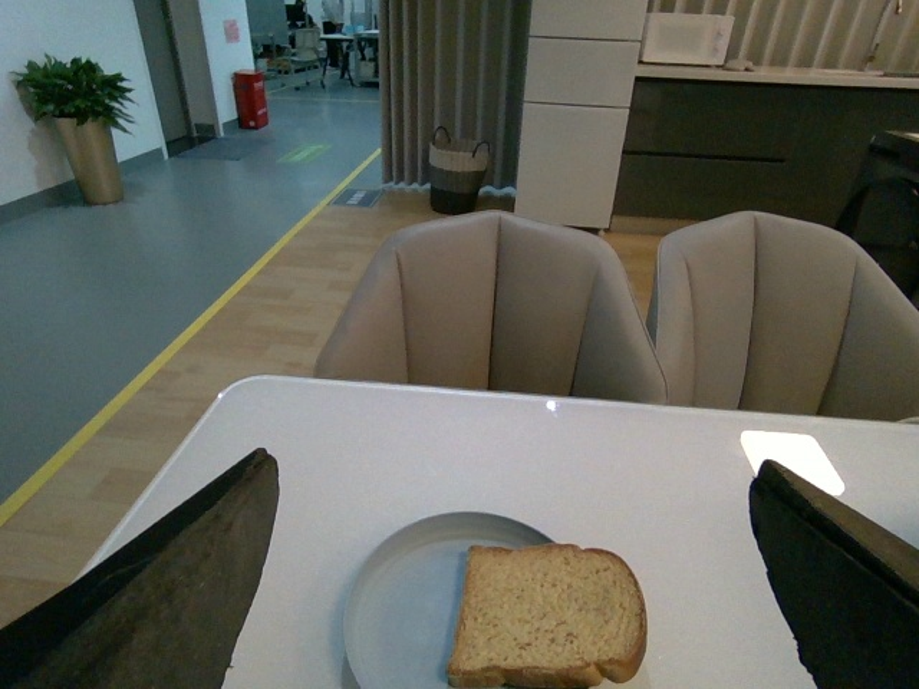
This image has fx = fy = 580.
Q1. does the gripper need to shift left to line up with the bread near (x=550, y=616)
Format: JSON
A1. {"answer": false}

Q2. does the gripper need to shift left to line up with the plate near (x=389, y=605)
Format: JSON
A2. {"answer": true}

Q3. how far in front of the tool tip is the bread near (x=550, y=616), along the approach
Report lengths in inches. Format: JSON
A3. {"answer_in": 6.4}

Q4. Vertically, in the gripper's view, how far is the plate near (x=389, y=605) from the jaws' center line? Report lengths in inches. Format: JSON Use signs: + is down.
A4. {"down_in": 11.4}

